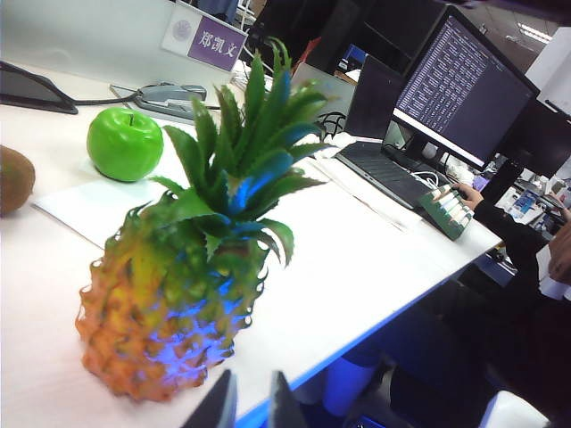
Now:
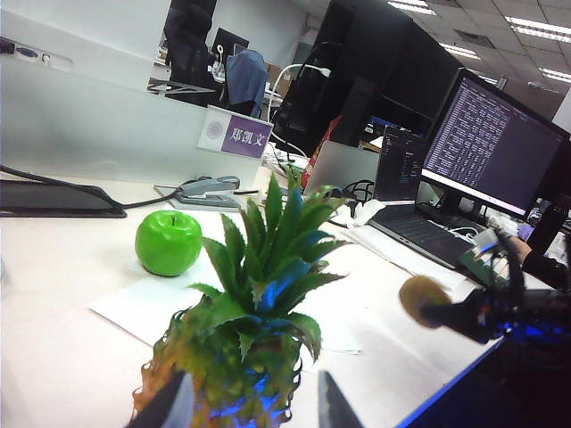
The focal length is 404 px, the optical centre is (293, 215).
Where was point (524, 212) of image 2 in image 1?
[482, 164]
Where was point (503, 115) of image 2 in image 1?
[481, 62]
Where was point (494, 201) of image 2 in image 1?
[457, 150]
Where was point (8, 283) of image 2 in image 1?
out of view
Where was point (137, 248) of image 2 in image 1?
[89, 146]
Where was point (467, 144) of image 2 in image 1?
[441, 88]
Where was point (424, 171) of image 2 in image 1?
[396, 111]
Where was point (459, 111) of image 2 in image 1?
[440, 51]
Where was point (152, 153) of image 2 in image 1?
[109, 47]
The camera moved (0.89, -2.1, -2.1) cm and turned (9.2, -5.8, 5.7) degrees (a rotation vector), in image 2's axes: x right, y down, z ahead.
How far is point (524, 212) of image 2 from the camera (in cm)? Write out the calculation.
Same point in image 1: (482, 164)
Lens distortion: small
Corrected for the turn = (482, 164) rotated by (-9.2, 5.8, -5.7) degrees = (529, 207)
Shift in x = 529 − 524 = 5 px, too small to triangulate
Depth ≈ 163.0 cm
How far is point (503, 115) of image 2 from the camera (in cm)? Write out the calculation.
Same point in image 1: (481, 62)
Lens distortion: small
Corrected for the turn = (481, 62) rotated by (-9.2, 5.8, -5.7) degrees = (509, 107)
Shift in y = 107 − 115 = -8 px, too small to triangulate
Depth ≈ 141.6 cm
